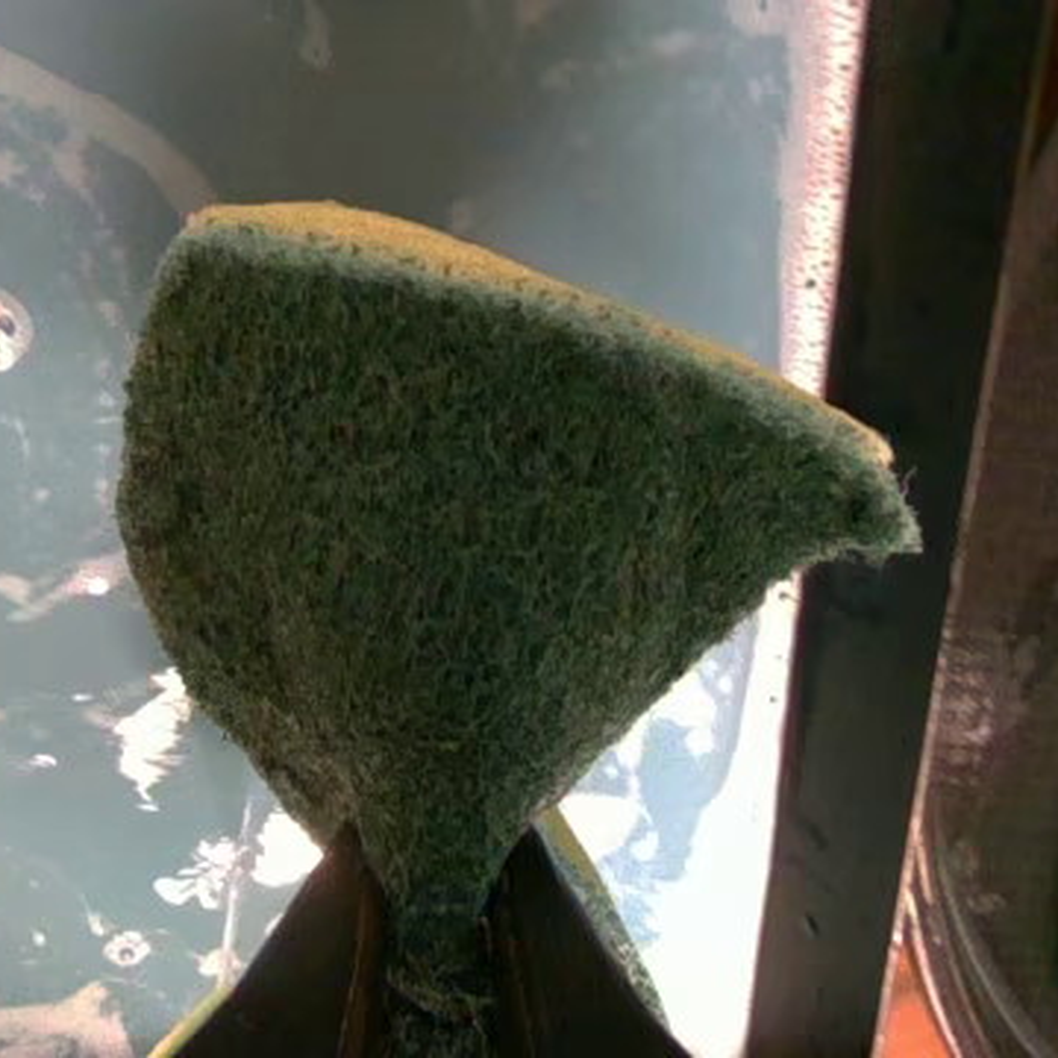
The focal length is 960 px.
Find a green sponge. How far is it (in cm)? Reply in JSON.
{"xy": [459, 559], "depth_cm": 7.8}
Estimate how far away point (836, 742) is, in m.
0.159
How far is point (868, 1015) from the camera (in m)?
0.153
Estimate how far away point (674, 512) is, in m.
0.079
